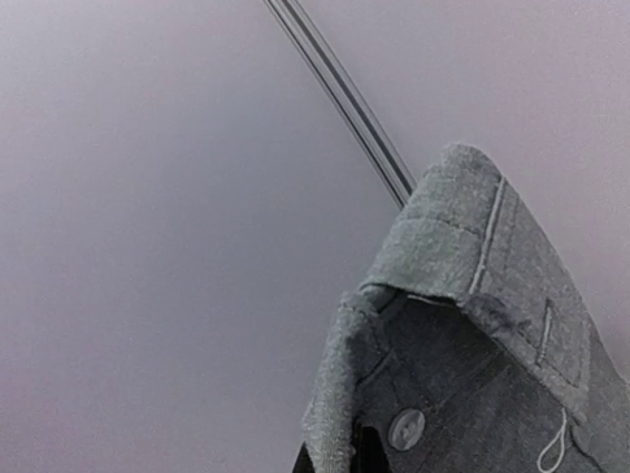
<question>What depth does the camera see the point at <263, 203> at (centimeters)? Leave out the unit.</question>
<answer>59.2</answer>
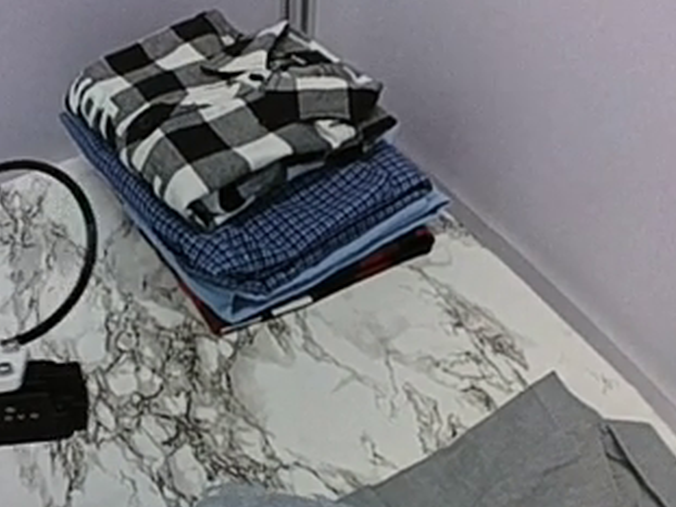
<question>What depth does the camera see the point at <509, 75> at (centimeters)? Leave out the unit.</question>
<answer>61.8</answer>
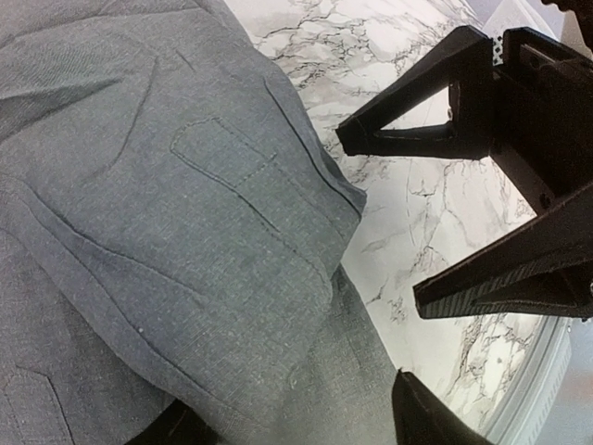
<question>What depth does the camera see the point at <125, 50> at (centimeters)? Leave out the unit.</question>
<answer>11.6</answer>
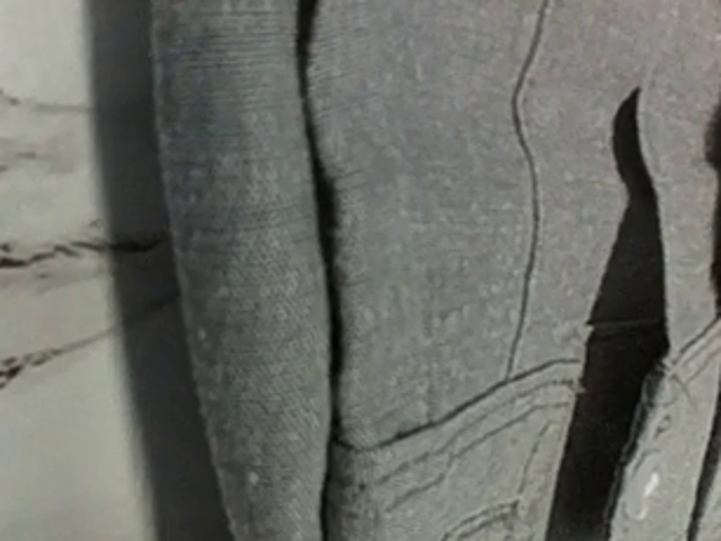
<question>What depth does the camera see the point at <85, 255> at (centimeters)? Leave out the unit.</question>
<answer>6.8</answer>
